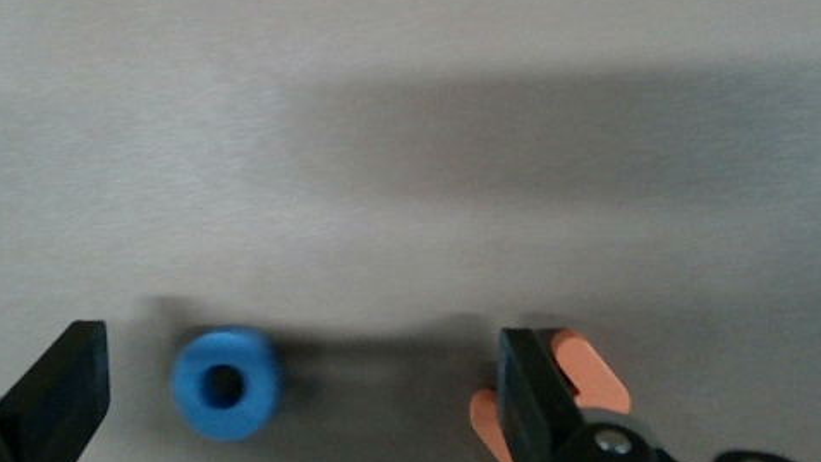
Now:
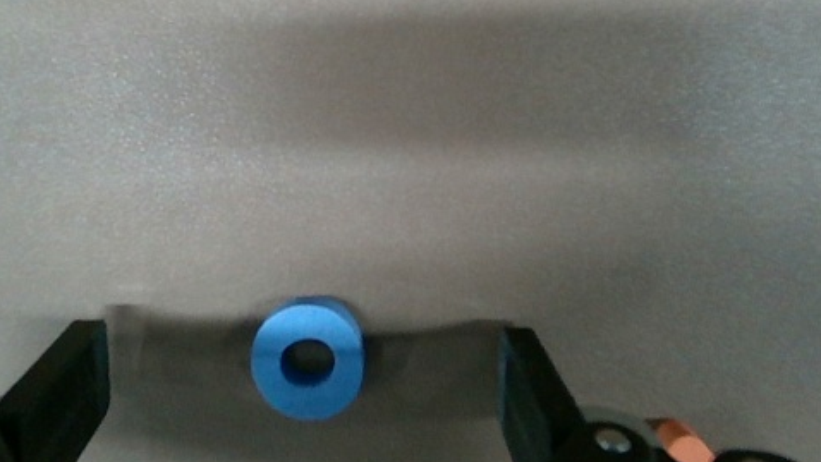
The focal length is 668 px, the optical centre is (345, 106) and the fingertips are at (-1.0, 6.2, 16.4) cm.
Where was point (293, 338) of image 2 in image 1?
[209, 362]
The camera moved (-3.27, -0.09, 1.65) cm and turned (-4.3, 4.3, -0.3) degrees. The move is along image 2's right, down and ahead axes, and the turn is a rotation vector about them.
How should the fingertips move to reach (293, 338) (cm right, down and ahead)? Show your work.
In image 1: (209, 362)
Lens distortion: small
With the camera's turn undone = (209, 362) rotated by (4.3, -4.3, 0.3) degrees = (159, 309)
Parallax in x = 159 - 293 = -134 px
Pixels from centre = 159 - 345 = -186 px
Depth = (focal length · move right - pixels from centre · move ahead) / parallax = (668 · (-3.27) - (-186) · 1.65) / (-134) = (-2184.36 - (-306.9)) / (-134) = -1877.46 / (-134) = 14.0 cm
Right of the camera = (x - centre x) · depth / focal length = (293 - 345) · 14.0 / 668 = -1.1 cm
Down from the camera = (y - centre y) · depth / focal length = (338 - 106) · 14.0 / 668 = 4.9 cm
From the fingertips = (right, down, depth) - fingertips = (-1.1, 4.9, 14.0) - (-1.0, 6.2, 16.4) = (-0.1, -1.3, -2.4) cm
If I closed now, would that point be between the fingertips? maybe
